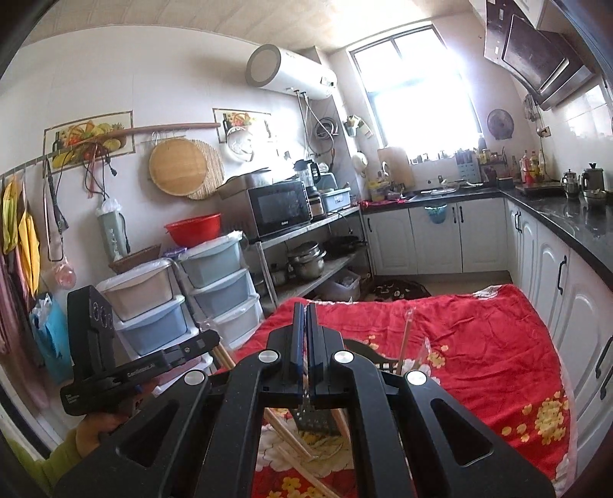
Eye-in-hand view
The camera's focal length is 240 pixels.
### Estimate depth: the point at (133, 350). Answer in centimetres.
About 72.5 cm.

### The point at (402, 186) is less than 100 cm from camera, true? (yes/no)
no

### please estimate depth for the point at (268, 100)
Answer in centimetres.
Around 174.4 cm.

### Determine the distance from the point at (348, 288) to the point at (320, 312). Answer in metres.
Close to 0.965 m.

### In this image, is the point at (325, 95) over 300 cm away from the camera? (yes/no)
no

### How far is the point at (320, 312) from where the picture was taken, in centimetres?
Close to 73.5 cm.

